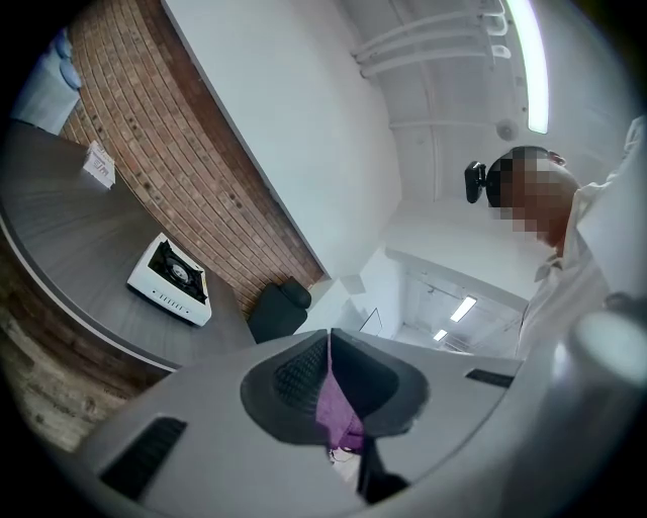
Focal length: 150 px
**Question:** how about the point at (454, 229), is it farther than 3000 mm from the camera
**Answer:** Nope.

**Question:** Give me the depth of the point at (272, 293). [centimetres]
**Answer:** About 117.4 cm.

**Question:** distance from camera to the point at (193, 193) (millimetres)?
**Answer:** About 706 mm.

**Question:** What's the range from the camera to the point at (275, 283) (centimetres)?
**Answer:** About 130.4 cm.

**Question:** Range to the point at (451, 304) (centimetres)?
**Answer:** About 283.3 cm.

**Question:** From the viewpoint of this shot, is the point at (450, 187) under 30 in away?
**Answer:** Nope.

